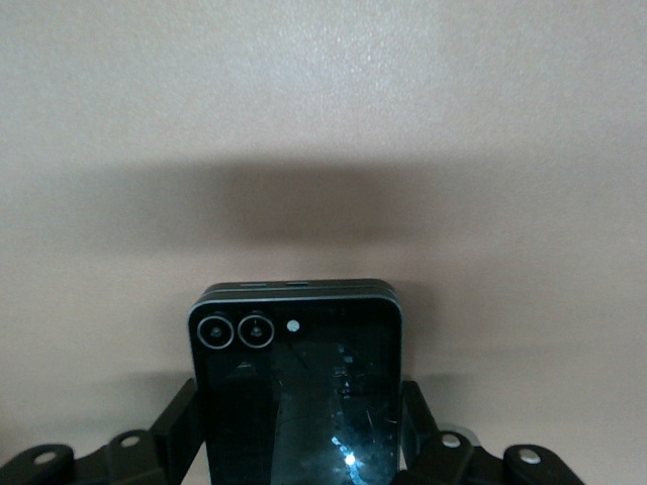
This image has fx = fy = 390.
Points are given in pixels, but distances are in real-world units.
> Work out how far the spot at pixel (313, 100) is from the spot at pixel (173, 143).
4.7 centimeters
> Which is nearest the camera out of the spot at pixel (53, 378) and the spot at pixel (79, 19)?
the spot at pixel (79, 19)
> Give the 3D distance separating the spot at pixel (399, 366) and the spot at pixel (79, 19).
14.6 centimeters
> What's the distance to the spot at pixel (313, 100) from the camera position?
12.2 centimeters
> how far away is the spot at pixel (399, 366) from the camera in this shot
13.3 centimeters
> Depth estimate for the spot at pixel (173, 143), please.
12.5 centimeters
> The spot at pixel (287, 338) — depth?
13.0 centimeters
> Guess how far the spot at pixel (163, 313) is from the lens.
14.2 centimeters
